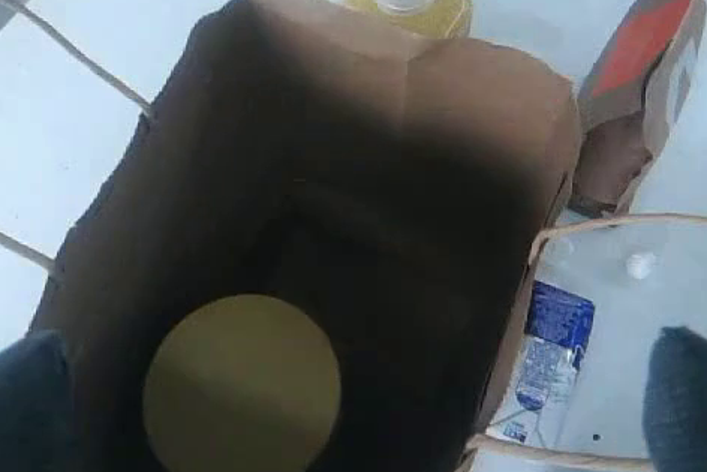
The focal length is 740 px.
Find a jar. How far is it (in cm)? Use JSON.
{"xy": [243, 396], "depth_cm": 34.0}
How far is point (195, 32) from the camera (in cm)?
28.8
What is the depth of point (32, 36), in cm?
64.0
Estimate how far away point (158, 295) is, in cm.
35.5
